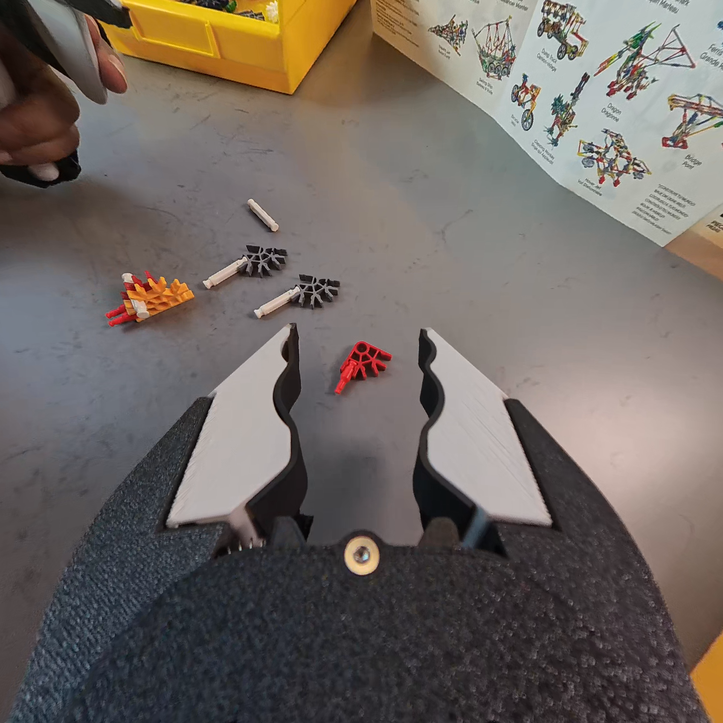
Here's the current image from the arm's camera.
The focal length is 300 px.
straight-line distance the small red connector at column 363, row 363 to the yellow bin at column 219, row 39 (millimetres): 299
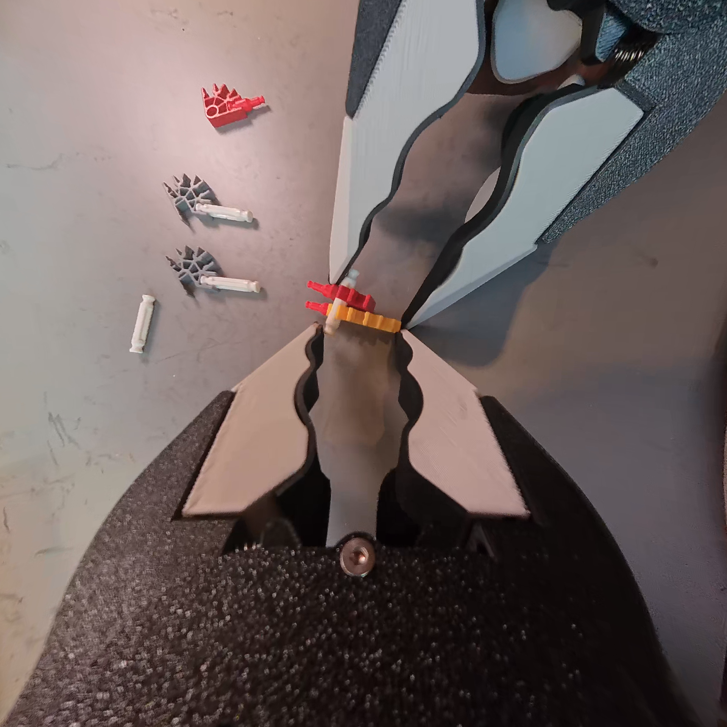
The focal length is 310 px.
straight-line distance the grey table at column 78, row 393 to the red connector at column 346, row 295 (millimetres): 169
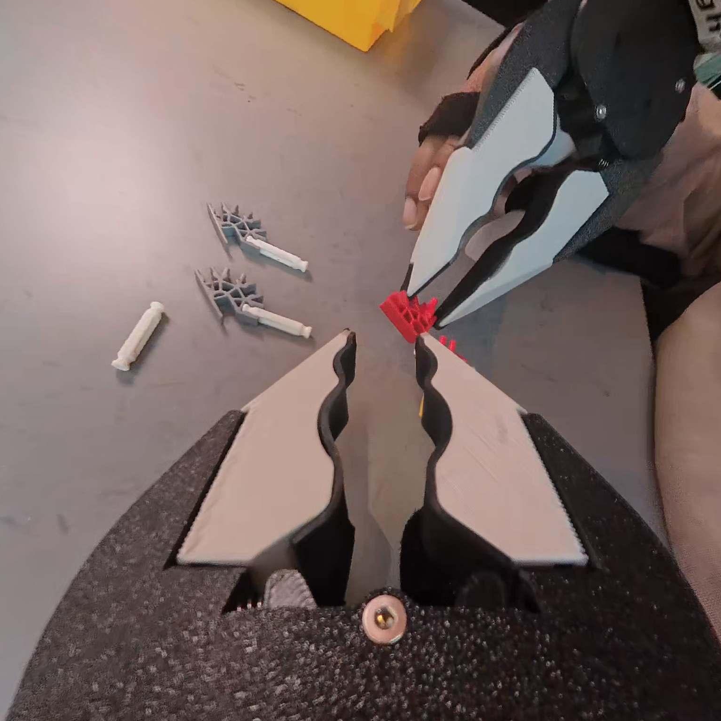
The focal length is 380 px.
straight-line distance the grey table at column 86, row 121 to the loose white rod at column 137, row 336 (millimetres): 144
